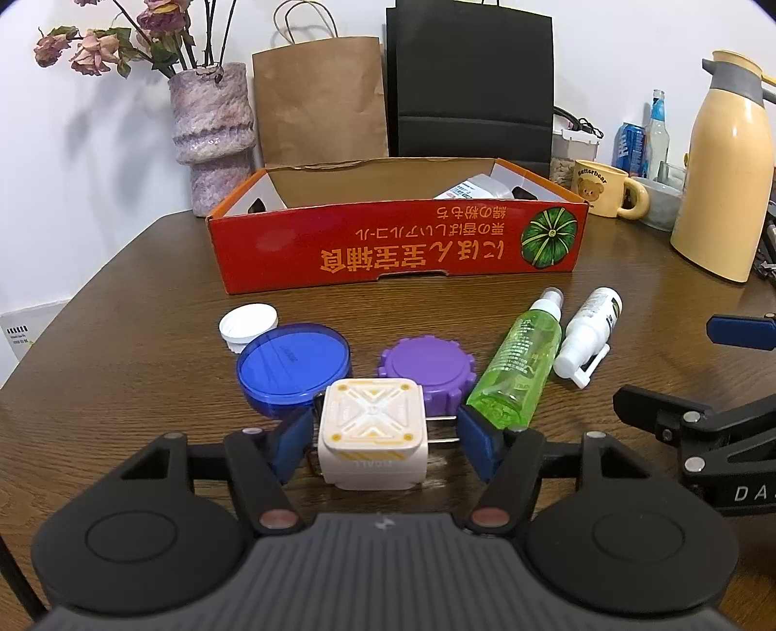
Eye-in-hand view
Tell me if the blue round lid is up or down from the red cardboard box at 398,243 in this photo.
a) down
b) up
Answer: a
If the gripper picked up the red cardboard box at 398,243, would it bring it closer to the camera or farther from the camera to place it at the purple notched cap at 427,364?
a) farther
b) closer
Answer: b
Is the cream cube charger slimmer than 3.7 in?
a) No
b) Yes
Answer: b
Camera stays still; the green spray bottle moves. Right or left to be horizontally centred?
a) right
b) left
Answer: b
Where the green spray bottle is the reference, is the cream cube charger right or left of it in the photo?
a) left
b) right
Answer: a
The blue round lid is fixed in place; which horizontal direction should the green spray bottle be shifted to reach it?
a) left
b) right
Answer: a
